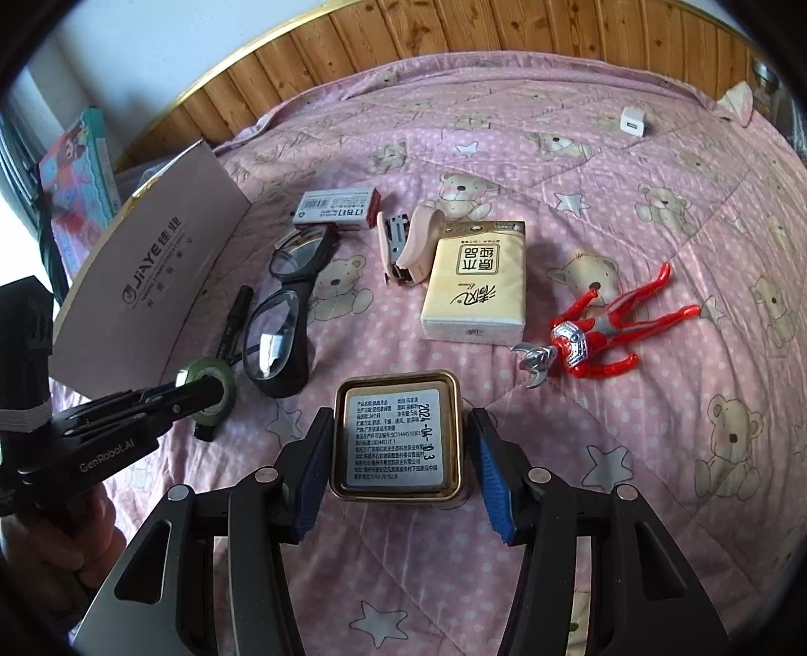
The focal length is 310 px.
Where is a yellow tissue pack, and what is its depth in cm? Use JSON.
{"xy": [474, 297], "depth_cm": 15.2}
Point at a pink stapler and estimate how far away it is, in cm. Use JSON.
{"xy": [407, 242], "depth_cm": 19.3}
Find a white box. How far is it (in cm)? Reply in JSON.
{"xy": [175, 240], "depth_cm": 25.4}
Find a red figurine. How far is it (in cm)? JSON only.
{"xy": [575, 338], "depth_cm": 13.1}
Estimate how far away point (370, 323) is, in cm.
19.4
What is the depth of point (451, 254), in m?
0.171
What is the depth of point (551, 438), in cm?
12.8
